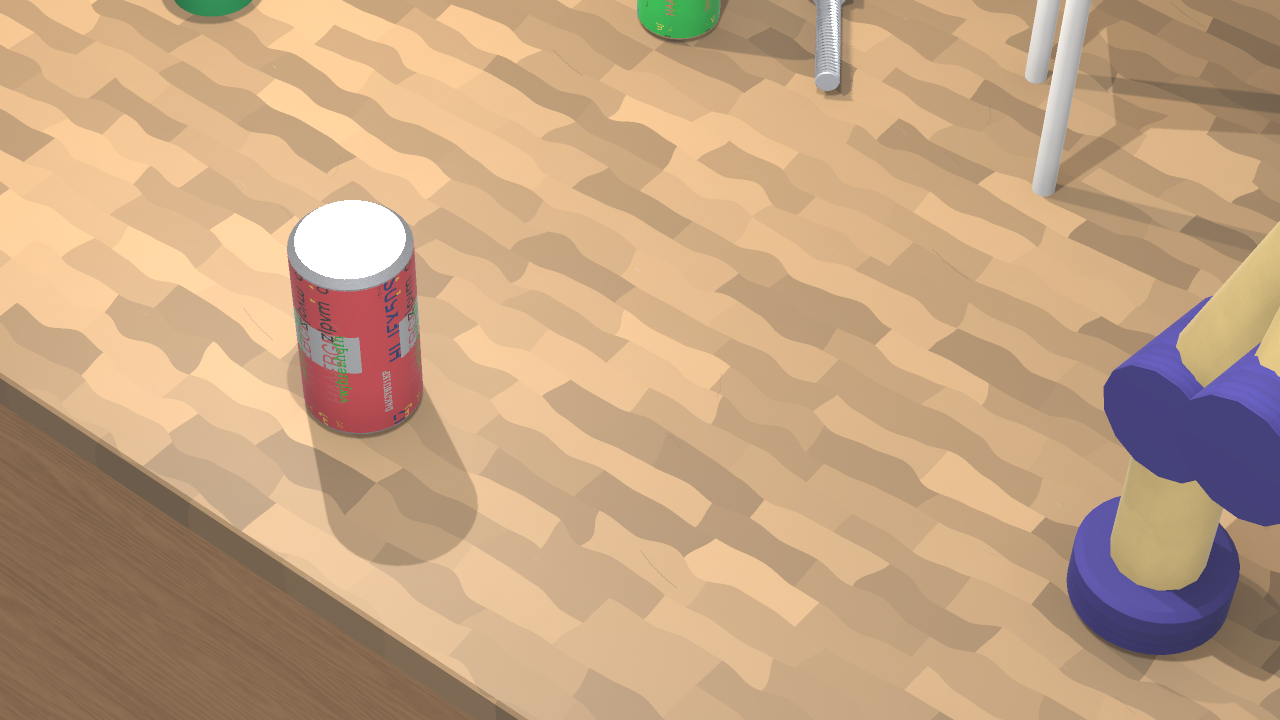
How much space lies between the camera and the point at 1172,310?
4.921 feet

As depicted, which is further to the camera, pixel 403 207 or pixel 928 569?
pixel 403 207

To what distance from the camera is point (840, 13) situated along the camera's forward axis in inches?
64.93

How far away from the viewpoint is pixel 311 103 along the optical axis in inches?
63.11

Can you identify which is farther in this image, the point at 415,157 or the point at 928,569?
the point at 415,157

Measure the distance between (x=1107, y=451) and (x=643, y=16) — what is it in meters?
0.430

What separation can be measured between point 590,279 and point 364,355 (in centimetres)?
18.3

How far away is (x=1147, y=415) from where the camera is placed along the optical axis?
1226mm

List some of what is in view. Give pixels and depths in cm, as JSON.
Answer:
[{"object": "bolt", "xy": [828, 44], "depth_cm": 161.9}]

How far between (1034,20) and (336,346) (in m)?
0.506

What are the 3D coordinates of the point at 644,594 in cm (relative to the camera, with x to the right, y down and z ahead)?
(0.2, 12.2, 135.5)

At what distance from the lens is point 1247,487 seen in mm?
1097

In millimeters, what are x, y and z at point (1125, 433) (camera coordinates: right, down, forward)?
(233, 35, 1246)

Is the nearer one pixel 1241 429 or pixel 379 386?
pixel 1241 429

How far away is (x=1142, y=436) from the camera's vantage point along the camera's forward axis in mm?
1238

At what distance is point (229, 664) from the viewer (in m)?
2.259

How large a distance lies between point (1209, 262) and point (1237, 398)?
0.465 metres

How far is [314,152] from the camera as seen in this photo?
5.163 ft
